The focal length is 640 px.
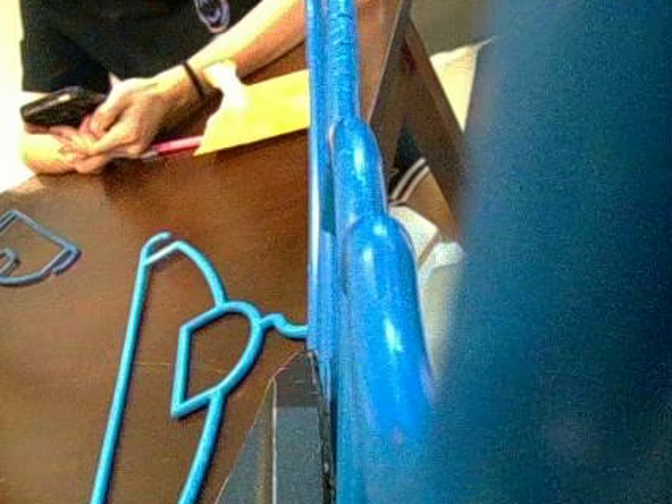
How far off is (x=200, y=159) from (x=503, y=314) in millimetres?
613

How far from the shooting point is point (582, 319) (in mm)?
50

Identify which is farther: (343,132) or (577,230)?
(343,132)

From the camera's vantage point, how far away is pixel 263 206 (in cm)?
48.1

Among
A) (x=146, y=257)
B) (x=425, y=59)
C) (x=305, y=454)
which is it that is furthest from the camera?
(x=425, y=59)

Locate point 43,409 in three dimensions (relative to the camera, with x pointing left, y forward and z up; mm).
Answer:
(203, 428, -109)

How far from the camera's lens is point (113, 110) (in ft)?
2.194

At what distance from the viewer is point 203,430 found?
1.068 feet

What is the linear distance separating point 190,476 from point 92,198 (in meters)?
0.518

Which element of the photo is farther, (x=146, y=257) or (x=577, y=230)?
(x=146, y=257)

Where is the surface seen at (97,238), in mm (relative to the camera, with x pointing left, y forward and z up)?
(239, 627, 15)

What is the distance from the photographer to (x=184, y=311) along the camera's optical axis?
0.426 metres

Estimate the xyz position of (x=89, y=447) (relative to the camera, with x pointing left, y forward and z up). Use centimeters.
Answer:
(14.6, 36.5, -11.5)

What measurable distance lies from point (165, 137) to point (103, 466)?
18.29 inches

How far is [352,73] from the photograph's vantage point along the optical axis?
10.6cm

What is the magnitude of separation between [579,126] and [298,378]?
5.0cm

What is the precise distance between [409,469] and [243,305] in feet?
1.131

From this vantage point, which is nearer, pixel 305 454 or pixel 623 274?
pixel 623 274

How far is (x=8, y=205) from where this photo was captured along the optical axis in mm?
948

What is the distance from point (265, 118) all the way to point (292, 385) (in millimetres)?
531

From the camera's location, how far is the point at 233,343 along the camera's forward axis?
370mm

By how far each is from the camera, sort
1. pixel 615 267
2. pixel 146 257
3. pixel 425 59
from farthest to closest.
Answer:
pixel 425 59, pixel 146 257, pixel 615 267

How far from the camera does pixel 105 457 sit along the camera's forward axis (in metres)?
0.345
